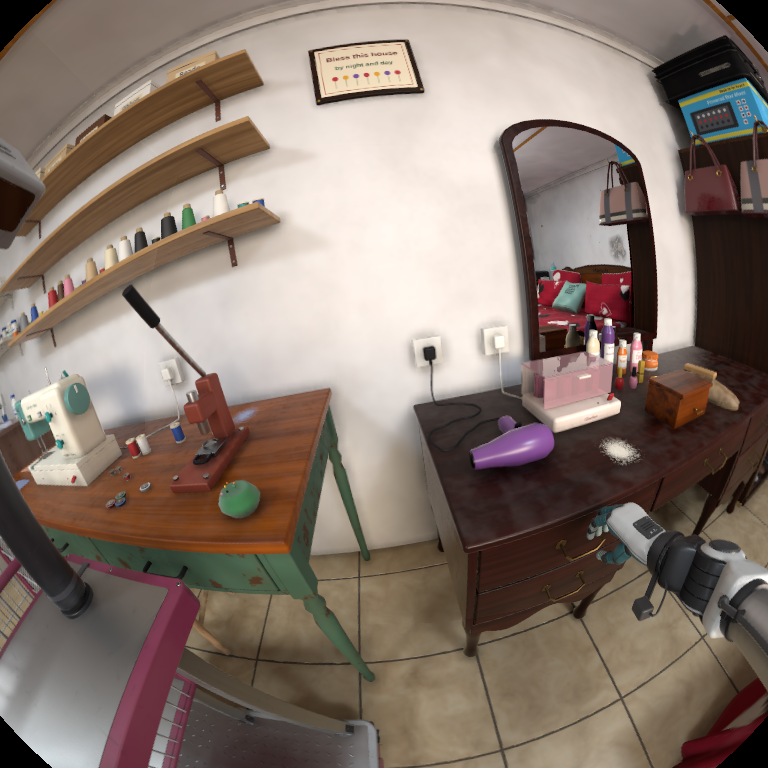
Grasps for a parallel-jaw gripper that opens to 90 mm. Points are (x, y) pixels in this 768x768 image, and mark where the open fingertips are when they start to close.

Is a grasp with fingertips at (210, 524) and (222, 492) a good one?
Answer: No

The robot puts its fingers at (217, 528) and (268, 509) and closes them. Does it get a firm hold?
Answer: No

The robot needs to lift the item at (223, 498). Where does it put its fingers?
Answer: [[217, 515], [266, 492]]

